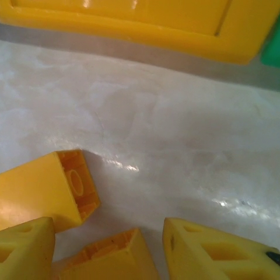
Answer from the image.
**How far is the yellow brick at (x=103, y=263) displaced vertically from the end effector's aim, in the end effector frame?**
0.3 cm down

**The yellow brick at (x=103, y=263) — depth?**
8.2 cm

